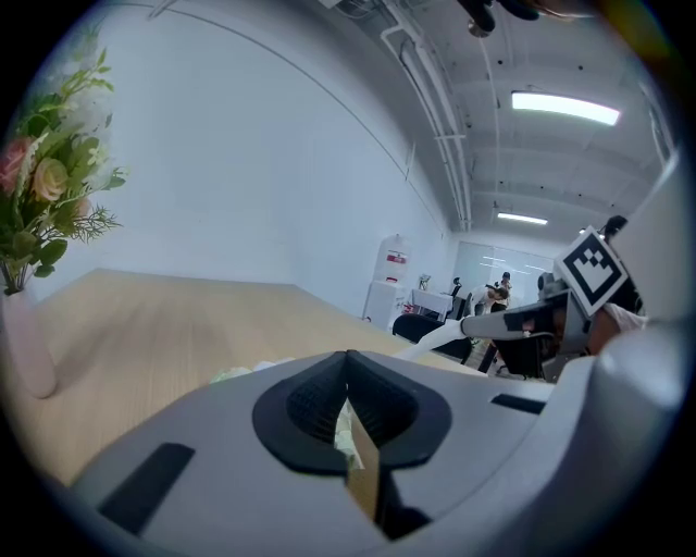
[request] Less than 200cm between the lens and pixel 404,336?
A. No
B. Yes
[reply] B. Yes
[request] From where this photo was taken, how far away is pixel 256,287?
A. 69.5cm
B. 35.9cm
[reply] A. 69.5cm
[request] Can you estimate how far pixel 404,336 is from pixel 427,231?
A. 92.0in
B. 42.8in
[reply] A. 92.0in
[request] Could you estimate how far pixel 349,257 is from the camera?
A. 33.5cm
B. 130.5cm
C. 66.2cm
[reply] B. 130.5cm
